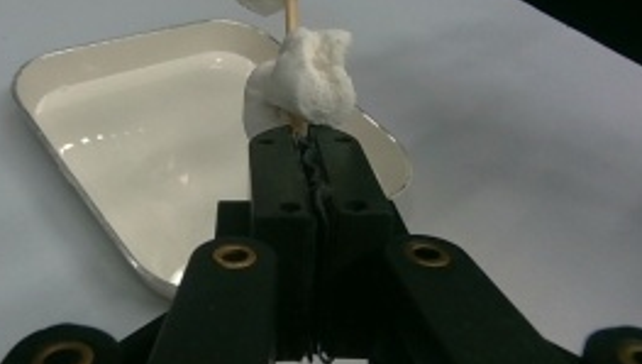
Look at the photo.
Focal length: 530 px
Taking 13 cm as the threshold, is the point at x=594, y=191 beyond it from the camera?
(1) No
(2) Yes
(2)

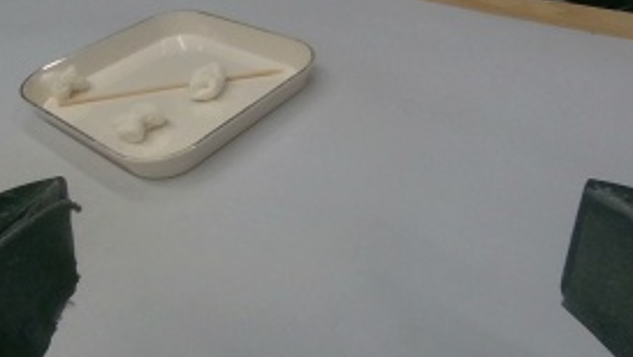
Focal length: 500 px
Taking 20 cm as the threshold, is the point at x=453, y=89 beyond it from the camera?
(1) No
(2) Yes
(2)

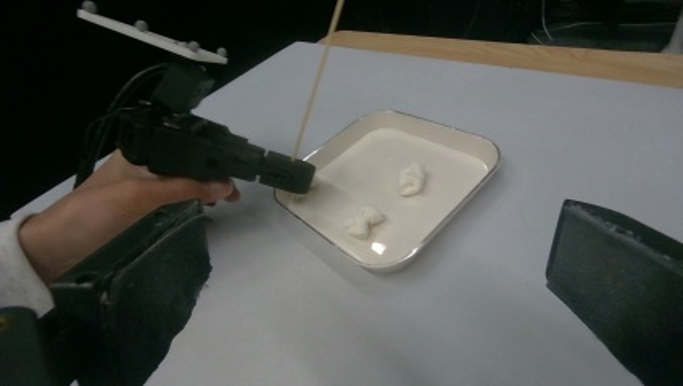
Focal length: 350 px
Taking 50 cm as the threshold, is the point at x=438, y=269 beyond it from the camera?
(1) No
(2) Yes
(1)

